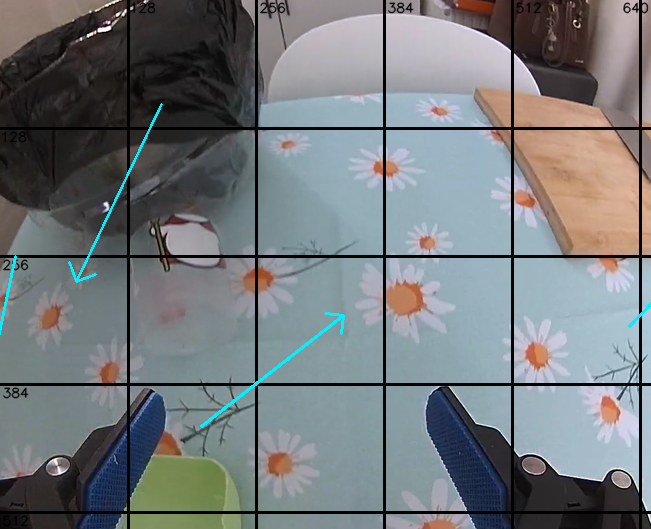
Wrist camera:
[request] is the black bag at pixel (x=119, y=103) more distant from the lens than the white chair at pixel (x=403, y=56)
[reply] No.
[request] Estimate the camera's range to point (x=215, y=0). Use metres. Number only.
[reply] 0.175
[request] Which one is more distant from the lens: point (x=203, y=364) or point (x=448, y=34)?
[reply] point (x=448, y=34)
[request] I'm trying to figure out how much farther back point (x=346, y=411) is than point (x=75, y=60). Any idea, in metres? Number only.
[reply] 0.075
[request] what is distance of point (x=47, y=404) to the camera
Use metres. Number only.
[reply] 0.204
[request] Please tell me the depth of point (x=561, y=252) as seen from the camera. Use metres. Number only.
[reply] 0.254
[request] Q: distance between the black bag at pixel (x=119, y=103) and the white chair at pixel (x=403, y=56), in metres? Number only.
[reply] 0.415
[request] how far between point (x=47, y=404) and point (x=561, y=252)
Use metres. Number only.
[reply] 0.441
